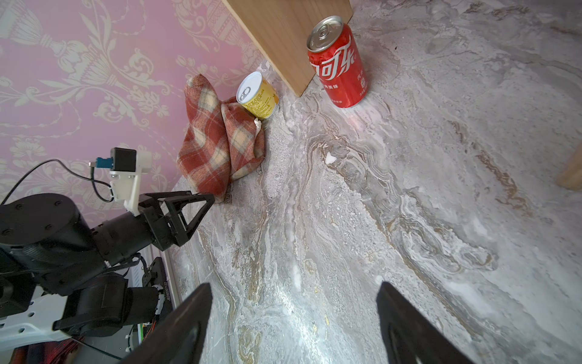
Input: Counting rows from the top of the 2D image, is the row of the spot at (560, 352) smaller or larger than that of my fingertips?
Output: The row number is larger for the spot at (560, 352).
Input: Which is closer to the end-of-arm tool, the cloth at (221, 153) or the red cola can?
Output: The red cola can sits closer.
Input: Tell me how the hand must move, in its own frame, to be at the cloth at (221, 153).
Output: It's 15.7 cm to the left, 6.7 cm down and 36.3 cm forward in the gripper's frame.
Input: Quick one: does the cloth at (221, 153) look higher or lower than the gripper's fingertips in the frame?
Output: In the frame, the cloth at (221, 153) appears higher than the gripper's fingertips.
